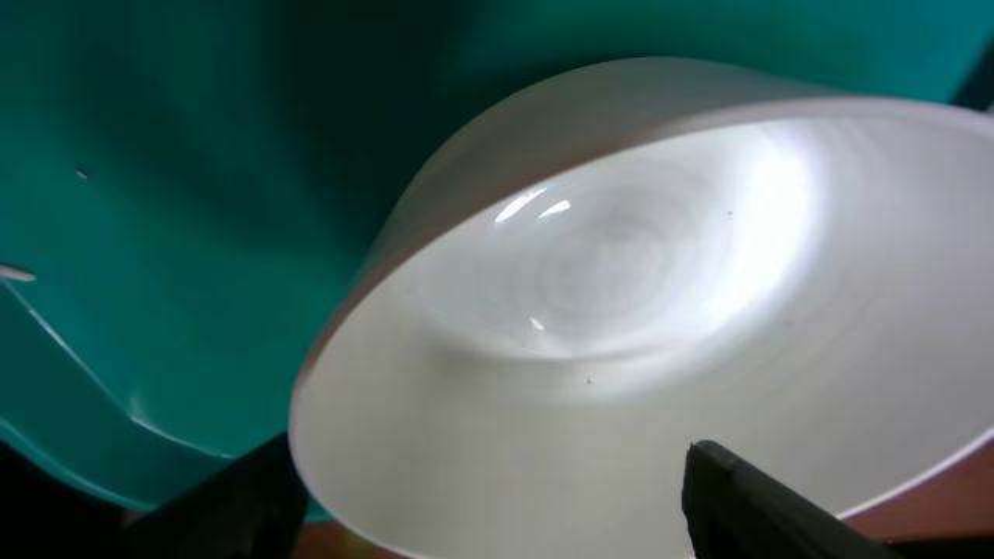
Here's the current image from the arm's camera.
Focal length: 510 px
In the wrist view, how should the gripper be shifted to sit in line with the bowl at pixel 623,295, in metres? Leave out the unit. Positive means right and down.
0.029, -0.019
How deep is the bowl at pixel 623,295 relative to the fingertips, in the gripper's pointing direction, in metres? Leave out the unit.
0.030
